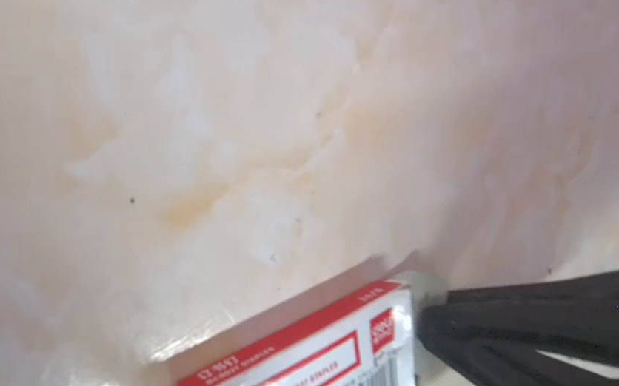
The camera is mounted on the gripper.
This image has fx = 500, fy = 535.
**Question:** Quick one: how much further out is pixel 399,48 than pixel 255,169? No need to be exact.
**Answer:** ~31 millimeters

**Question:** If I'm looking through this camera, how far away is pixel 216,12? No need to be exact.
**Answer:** ~112 millimeters

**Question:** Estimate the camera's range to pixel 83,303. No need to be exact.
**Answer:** ~93 millimeters

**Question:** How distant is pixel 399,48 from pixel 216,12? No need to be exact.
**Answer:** ~59 millimeters

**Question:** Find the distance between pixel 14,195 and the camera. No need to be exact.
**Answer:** ~85 millimeters

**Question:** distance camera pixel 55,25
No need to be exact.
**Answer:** ~90 millimeters

